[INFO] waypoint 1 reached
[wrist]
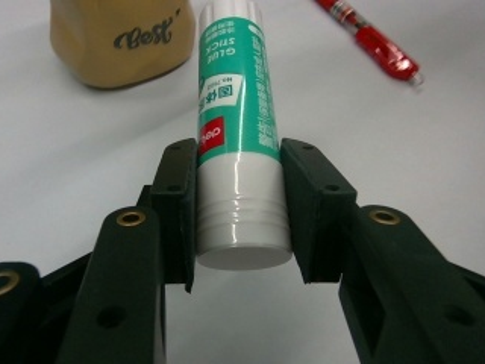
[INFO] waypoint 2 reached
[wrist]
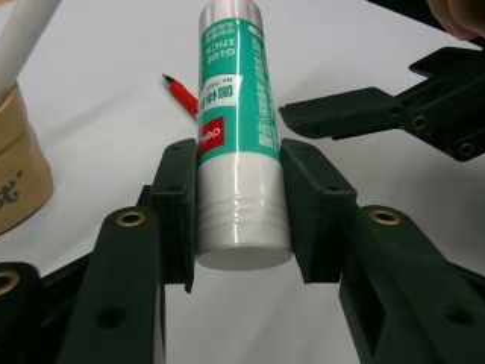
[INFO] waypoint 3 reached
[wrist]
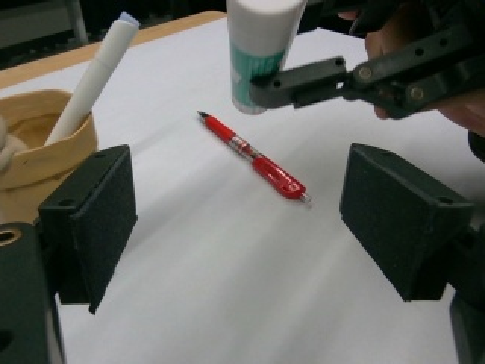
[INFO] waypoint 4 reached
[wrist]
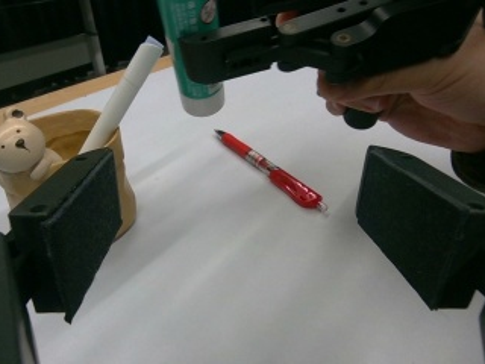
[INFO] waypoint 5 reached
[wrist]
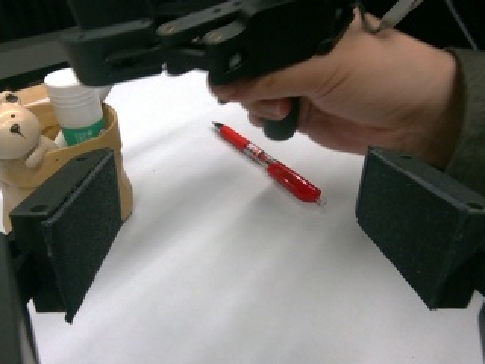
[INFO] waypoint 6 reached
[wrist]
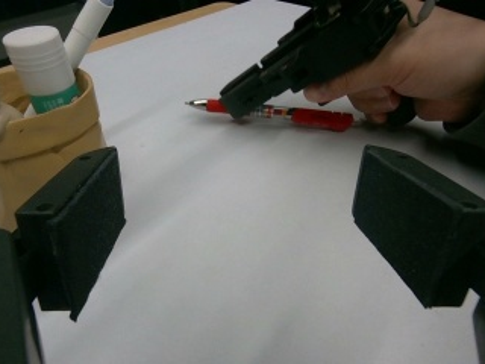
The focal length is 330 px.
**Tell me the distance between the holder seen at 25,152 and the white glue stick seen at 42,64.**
From the holder seen at 25,152 to the white glue stick seen at 42,64 it is 0.043 meters.

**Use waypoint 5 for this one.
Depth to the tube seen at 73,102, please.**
The distance from the camera to the tube seen at 73,102 comes out to 0.170 meters.

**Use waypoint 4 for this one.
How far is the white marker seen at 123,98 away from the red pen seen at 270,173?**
The actual distance between the white marker seen at 123,98 and the red pen seen at 270,173 is close to 0.144 meters.

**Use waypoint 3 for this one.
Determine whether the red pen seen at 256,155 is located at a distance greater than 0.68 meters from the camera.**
Nope

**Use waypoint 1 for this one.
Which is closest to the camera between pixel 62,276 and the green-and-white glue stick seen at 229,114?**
Between pixel 62,276 and the green-and-white glue stick seen at 229,114, the one that comes first in depth is pixel 62,276.

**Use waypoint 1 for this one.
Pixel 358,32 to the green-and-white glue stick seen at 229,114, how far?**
The distance separating pixel 358,32 and the green-and-white glue stick seen at 229,114 is roughly 0.194 meters.

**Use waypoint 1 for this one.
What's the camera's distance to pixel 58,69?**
The z-distance from the camera to pixel 58,69 is 0.197 meters.

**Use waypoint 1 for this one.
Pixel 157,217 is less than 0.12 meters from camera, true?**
Yep

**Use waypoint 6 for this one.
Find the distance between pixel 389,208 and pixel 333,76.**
Straight-line distance, pixel 389,208 to pixel 333,76: 0.158 meters.

